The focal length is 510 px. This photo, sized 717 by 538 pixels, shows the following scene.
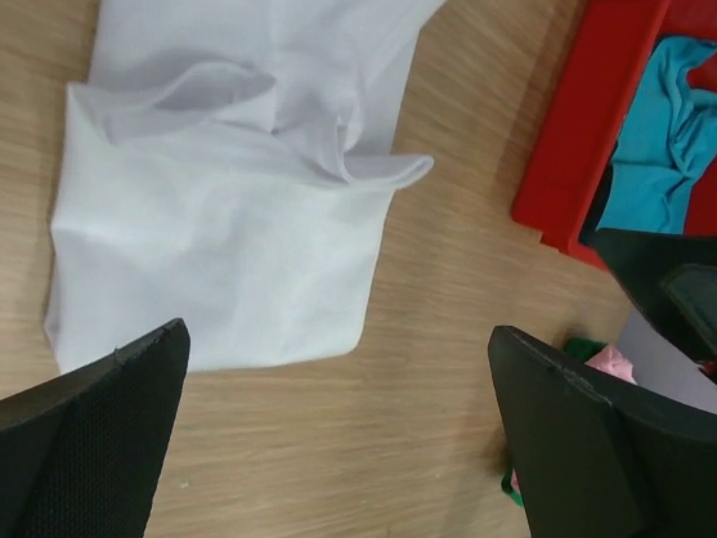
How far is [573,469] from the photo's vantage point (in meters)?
0.097

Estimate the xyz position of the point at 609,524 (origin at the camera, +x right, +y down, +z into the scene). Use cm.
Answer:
(4.2, 4.3, 8.4)

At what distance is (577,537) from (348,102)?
282mm

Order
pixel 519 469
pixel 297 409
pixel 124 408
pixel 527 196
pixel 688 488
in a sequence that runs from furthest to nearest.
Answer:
pixel 527 196 → pixel 297 409 → pixel 519 469 → pixel 124 408 → pixel 688 488

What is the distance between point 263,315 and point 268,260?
1.46 inches

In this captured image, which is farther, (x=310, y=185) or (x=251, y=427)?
(x=251, y=427)

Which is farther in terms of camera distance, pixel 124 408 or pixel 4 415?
pixel 124 408

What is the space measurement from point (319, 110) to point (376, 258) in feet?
0.408

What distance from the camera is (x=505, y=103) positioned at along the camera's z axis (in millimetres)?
449

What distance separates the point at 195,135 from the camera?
0.268 metres

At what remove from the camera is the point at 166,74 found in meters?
0.254

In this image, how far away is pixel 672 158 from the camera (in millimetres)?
643

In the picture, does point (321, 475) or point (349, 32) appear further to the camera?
point (321, 475)

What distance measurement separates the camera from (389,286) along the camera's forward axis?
16.81 inches

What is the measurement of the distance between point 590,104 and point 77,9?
1.318ft

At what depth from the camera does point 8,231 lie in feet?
0.804

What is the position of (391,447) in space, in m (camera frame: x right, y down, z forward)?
(0.033, 0.177, 0.499)

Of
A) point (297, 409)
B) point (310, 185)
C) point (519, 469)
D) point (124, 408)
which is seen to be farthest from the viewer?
point (297, 409)

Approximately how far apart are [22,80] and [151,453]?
0.664ft

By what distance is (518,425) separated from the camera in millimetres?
126

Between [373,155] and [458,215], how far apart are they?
0.127m

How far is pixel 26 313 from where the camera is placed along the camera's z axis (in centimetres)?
26.1

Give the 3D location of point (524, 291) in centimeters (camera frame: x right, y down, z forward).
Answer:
(18.6, 2.5, 56.7)
